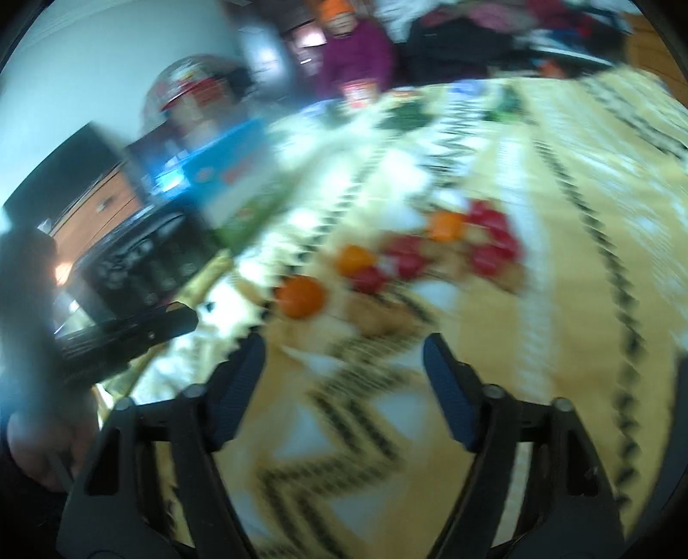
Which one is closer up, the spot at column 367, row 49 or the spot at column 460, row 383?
spot at column 460, row 383

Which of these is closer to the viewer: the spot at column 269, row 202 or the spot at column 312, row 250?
spot at column 312, row 250

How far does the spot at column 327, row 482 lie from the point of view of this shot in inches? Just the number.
4.8

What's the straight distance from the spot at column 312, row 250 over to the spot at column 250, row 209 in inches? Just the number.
5.6

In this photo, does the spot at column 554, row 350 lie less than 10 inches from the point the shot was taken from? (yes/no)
yes

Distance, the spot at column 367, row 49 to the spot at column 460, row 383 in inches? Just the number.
63.2

